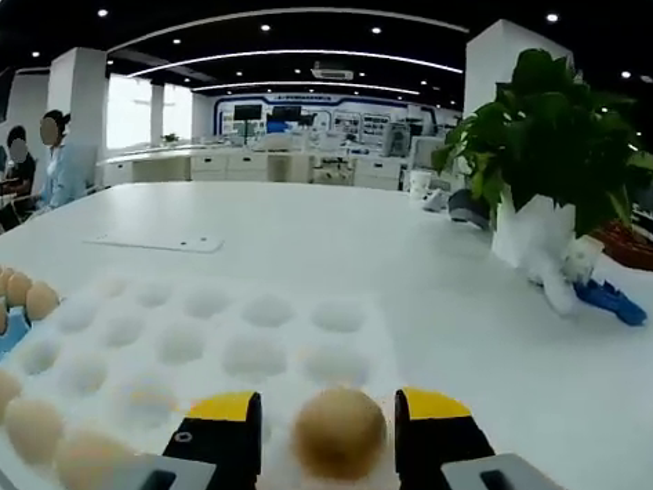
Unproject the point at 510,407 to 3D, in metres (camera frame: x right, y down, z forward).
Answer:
(0.136, 0.119, 0.159)

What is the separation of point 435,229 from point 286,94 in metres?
6.130

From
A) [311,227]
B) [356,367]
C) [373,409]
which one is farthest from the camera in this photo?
[311,227]

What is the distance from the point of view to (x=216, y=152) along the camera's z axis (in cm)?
257.6

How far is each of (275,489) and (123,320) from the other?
0.175 m

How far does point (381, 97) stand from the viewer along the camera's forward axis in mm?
5609

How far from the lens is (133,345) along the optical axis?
162 millimetres

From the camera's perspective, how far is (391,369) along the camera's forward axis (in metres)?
0.167

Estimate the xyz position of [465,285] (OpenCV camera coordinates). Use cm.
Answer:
(18.1, 5.1, 34.6)

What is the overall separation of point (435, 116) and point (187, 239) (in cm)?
654.9

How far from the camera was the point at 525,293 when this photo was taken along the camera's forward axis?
33.0 cm

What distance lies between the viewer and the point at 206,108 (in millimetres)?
5770

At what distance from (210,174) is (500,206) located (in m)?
2.687

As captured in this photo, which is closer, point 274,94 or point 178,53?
point 178,53

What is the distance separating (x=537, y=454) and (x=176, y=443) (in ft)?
0.679

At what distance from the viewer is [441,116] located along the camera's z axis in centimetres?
569.2

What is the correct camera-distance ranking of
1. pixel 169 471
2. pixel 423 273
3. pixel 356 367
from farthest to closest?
pixel 423 273
pixel 356 367
pixel 169 471

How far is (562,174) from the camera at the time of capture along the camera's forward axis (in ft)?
0.892

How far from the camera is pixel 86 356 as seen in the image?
13.9 centimetres

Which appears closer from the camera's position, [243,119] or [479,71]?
[479,71]

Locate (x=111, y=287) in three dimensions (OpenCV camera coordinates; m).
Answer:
(-0.208, 0.039, 0.224)

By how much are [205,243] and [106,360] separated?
0.975ft

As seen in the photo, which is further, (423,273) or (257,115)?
(257,115)
